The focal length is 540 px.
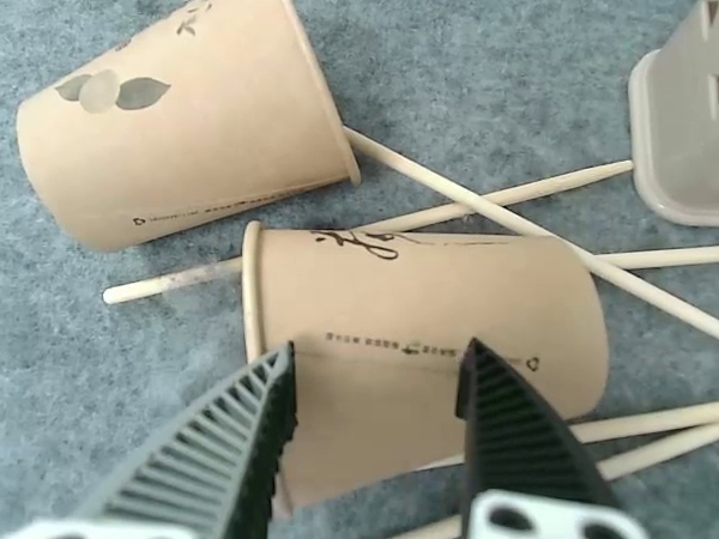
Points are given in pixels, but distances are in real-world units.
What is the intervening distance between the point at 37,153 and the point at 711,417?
0.218 m

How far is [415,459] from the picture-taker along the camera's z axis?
0.466 ft

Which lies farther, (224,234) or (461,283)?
(224,234)

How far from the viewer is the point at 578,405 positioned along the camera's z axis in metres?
0.145

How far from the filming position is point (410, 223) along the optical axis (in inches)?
7.37

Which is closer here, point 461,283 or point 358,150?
point 461,283

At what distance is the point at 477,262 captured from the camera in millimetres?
144

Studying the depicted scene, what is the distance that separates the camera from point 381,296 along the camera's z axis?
13.6 centimetres

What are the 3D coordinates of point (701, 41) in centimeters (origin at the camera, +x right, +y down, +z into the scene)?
(10.2, -6.8, 16.3)

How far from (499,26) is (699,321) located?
126 mm

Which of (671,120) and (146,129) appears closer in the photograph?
(146,129)

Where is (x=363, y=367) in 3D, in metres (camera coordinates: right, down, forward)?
(0.001, 0.024, 0.133)

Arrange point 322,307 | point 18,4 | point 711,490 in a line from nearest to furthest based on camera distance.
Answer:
point 322,307 → point 711,490 → point 18,4

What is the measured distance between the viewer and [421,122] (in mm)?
196

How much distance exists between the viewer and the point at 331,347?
5.22 inches

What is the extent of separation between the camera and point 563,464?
0.089 m

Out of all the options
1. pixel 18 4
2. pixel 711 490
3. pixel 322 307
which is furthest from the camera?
pixel 18 4

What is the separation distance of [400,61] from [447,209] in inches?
2.37

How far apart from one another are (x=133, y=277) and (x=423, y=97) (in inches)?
4.76

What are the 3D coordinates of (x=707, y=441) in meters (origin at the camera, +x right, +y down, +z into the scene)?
(0.110, 0.054, 0.172)

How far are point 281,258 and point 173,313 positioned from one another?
2.46 inches

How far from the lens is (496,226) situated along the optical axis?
0.618 feet

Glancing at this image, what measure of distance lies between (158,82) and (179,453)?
4.11 inches
